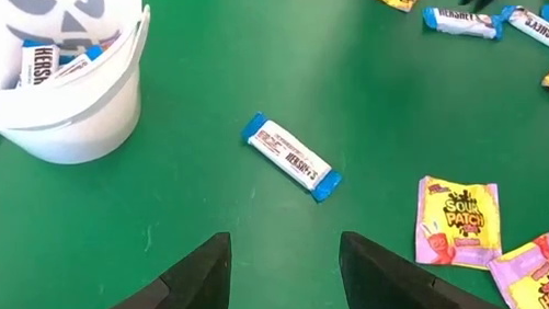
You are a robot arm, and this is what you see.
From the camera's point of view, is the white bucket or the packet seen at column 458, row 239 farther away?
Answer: the packet
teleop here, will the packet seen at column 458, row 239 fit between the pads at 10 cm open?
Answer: yes
